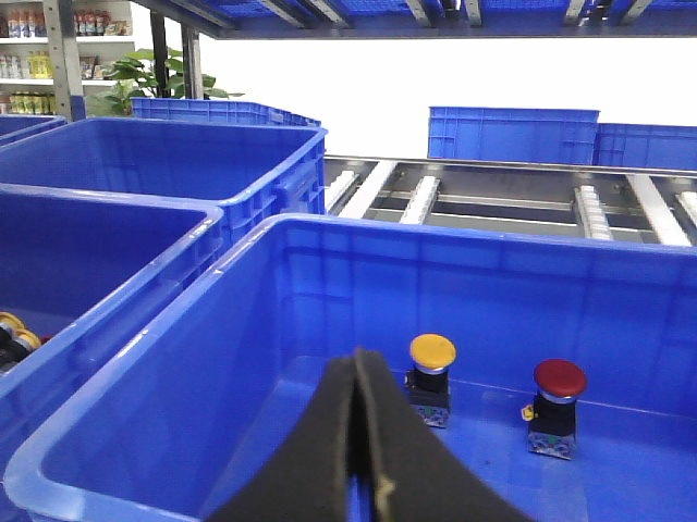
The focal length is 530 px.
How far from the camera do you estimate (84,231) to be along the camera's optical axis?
0.55 metres

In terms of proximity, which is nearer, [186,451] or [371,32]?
[186,451]

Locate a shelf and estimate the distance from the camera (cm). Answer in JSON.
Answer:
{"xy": [65, 54], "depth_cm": 135.8}

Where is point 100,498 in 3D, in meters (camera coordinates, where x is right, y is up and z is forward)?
(-0.101, -0.100, 0.216)

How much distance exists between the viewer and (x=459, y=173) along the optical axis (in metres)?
1.19

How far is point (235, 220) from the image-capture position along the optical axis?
53.0 centimetres

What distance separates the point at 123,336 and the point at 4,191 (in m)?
0.31

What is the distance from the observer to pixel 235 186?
86.2 cm

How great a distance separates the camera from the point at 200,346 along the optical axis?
0.37 meters

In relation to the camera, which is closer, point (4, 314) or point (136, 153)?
point (4, 314)

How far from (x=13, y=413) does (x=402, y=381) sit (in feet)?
1.03

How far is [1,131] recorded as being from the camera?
38.53 inches

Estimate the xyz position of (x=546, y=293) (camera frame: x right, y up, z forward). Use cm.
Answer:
(15.9, -3.6, 44.1)

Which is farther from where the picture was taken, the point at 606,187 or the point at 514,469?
the point at 606,187

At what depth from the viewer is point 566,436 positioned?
415 mm

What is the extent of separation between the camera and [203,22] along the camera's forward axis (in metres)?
1.49

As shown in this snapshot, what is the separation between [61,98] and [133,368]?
4.410 feet

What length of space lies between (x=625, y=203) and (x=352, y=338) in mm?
807
